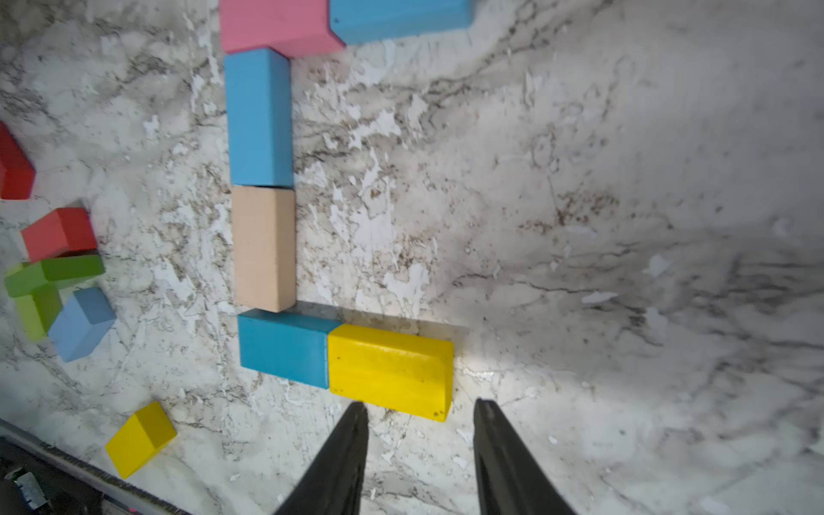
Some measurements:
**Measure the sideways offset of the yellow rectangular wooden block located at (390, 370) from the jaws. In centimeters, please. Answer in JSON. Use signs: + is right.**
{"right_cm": -1.1}

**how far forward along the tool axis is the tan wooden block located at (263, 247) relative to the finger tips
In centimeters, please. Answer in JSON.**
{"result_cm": 7.0}

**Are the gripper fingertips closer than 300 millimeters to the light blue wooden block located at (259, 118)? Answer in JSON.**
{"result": true}

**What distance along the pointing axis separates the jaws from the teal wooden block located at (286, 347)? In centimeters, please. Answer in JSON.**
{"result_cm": 5.2}

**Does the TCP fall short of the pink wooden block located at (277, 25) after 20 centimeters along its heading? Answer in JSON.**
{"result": false}

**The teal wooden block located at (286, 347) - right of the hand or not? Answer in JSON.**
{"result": false}

